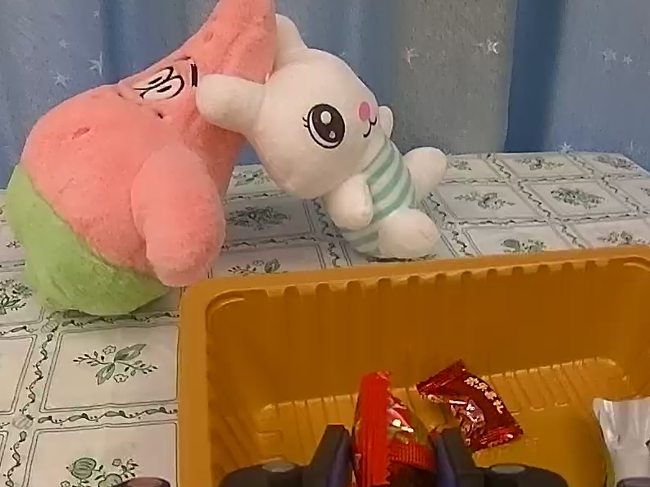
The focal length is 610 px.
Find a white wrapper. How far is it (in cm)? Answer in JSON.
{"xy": [630, 430], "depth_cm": 28.5}
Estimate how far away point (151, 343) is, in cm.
35.1
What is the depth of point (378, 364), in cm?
32.2
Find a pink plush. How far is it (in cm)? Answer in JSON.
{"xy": [126, 201], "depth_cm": 31.4}
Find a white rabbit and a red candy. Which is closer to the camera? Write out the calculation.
White rabbit: at (330, 158), depth ≈ 38.3 cm
Red candy: at (384, 430), depth ≈ 13.9 cm
Comparison: 13.9 < 38.3
Closer to the camera: red candy
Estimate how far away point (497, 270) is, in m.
0.318
